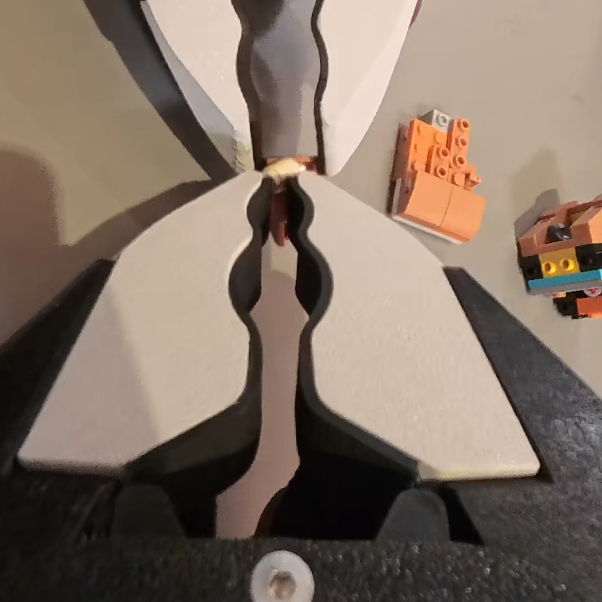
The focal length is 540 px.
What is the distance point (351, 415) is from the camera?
0.242ft

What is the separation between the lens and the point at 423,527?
64 millimetres

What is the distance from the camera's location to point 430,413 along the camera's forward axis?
0.246 ft

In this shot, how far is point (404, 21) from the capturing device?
125mm

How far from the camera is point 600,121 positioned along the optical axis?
0.872 ft

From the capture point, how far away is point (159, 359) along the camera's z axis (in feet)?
0.260

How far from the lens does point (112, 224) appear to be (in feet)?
0.508

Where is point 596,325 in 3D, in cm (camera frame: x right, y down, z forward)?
(13.0, 0.6, 24.5)

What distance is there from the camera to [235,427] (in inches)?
2.92

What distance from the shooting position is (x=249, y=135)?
5.45 inches
